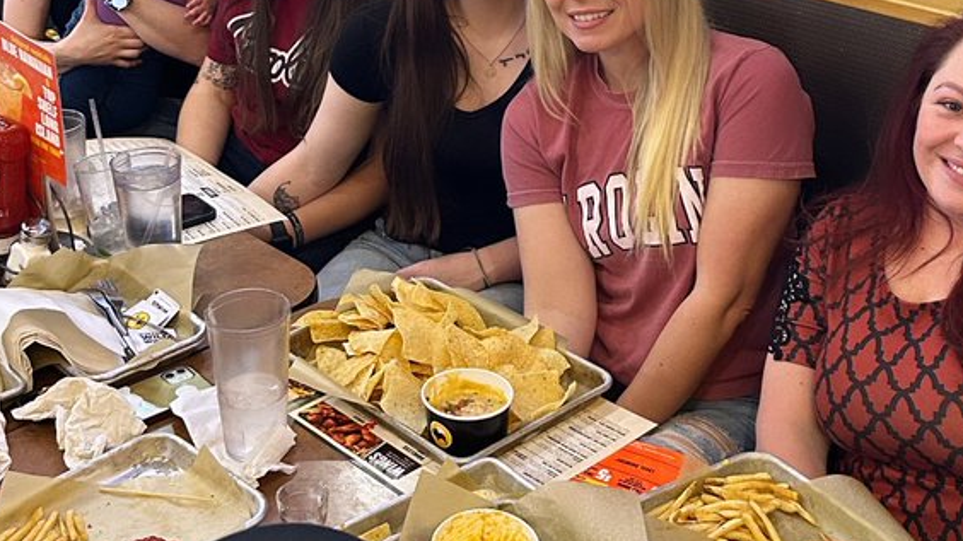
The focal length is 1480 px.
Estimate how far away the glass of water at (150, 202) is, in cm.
218.8
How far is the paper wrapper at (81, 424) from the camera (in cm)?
173.1
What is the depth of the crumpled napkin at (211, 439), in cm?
171.5
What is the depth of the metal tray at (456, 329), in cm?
178.6
